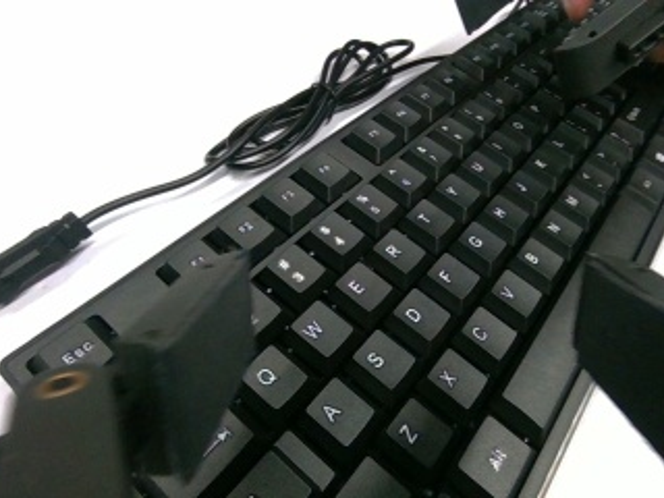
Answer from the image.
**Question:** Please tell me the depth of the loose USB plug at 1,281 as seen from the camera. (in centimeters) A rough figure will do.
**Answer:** 15 centimeters.

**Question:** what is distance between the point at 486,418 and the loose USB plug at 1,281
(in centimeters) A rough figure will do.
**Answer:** 15 centimeters.

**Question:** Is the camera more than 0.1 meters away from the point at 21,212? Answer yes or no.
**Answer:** Yes.

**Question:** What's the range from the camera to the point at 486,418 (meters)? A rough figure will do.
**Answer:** 0.12 meters.

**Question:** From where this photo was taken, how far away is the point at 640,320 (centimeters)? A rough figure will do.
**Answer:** 7 centimeters.

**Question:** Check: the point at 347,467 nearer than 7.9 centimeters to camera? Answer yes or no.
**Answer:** No.

